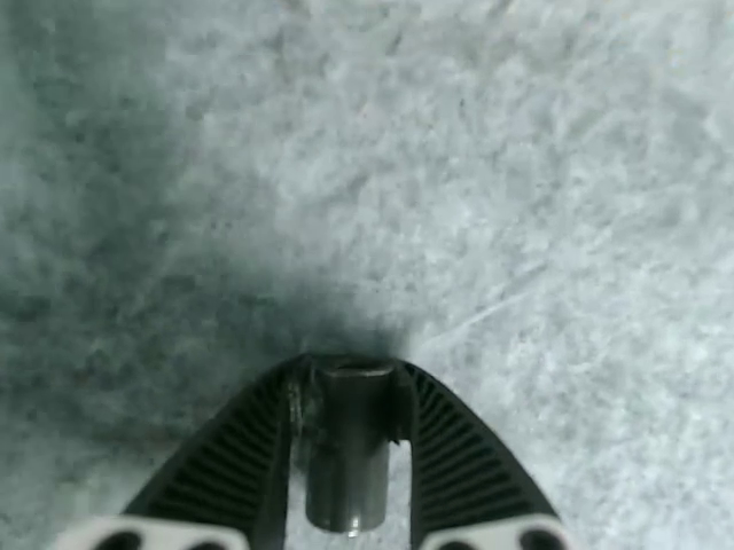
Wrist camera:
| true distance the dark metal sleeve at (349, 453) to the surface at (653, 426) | 7 centimeters |
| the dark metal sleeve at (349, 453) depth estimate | 10 centimeters |
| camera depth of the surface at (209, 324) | 12 centimeters |
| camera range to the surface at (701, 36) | 13 centimeters |
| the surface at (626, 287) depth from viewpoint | 12 centimeters |
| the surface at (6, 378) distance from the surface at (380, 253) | 9 centimeters |
